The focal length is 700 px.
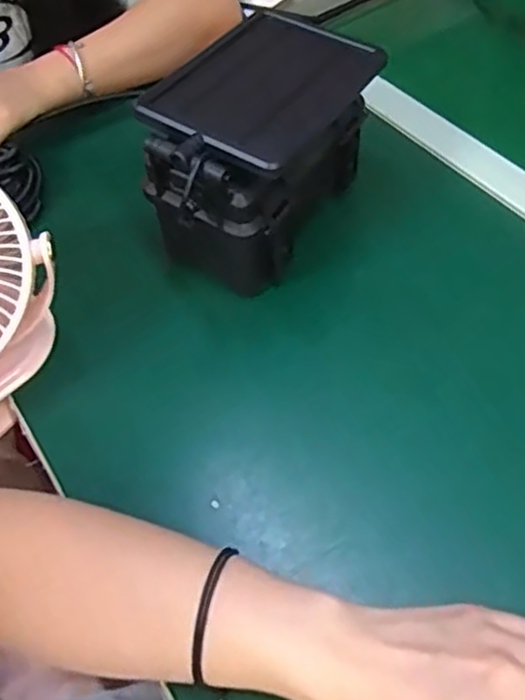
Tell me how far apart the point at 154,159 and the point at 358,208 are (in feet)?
0.641

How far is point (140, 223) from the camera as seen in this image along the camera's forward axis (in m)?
0.547

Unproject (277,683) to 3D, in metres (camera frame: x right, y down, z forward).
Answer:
(0.008, 0.152, 0.384)

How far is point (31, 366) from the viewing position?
20.37 inches

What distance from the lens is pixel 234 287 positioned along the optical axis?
53.6cm

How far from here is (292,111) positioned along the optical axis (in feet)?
1.463

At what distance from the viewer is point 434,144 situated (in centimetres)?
56.9

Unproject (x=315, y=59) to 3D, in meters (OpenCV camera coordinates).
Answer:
(0.039, -0.217, 0.481)

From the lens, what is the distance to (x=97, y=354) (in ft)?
1.737

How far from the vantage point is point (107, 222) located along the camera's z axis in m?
0.550

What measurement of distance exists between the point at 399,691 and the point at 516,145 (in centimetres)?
78.5

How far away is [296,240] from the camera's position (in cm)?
55.5

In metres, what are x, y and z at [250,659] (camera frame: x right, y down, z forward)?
(-0.005, 0.143, 0.387)

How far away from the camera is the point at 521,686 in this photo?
35.2cm
